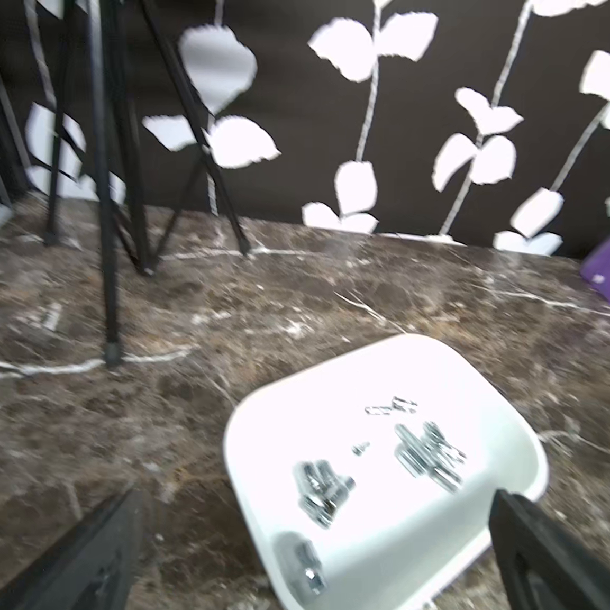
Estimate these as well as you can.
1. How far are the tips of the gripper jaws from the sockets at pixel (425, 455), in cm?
27.3 centimetres
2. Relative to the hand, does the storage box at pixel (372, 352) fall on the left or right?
right
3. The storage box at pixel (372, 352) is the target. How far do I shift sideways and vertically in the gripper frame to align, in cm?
right 5.1 centimetres, then down 10.3 centimetres
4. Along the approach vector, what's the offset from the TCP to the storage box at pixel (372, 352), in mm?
226 millimetres
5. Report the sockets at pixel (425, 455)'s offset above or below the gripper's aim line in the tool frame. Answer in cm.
down 18.0 centimetres
